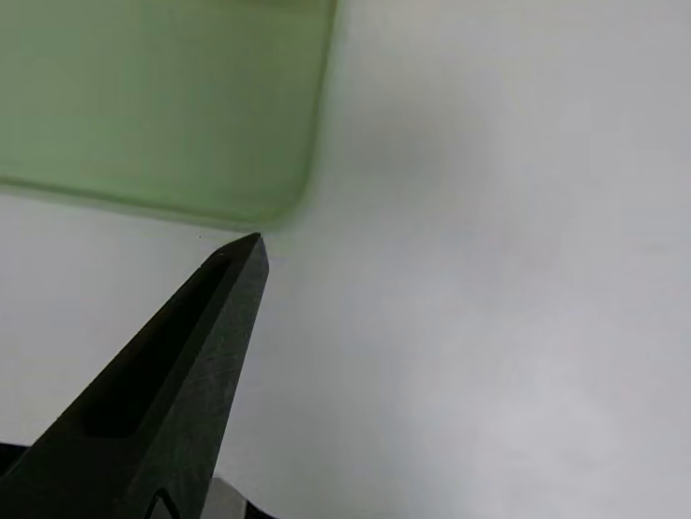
* **the spot at (460, 367) camera depth (inches):** 13.6
* **the spot at (286, 85) depth value (inches):** 14.2
* **distance from camera to the spot at (327, 476) (inches):** 14.0
* **the spot at (481, 381) depth (from camera) (inches):** 13.5
* **the spot at (679, 136) to the spot at (286, 85) straight line (inches):** 9.0
* **the spot at (679, 136) z-depth (inches):** 13.0
* **the spot at (481, 381) distance from the spot at (366, 245) (inches):** 4.1
* **viewer distance to the spot at (682, 351) (inches):** 12.9
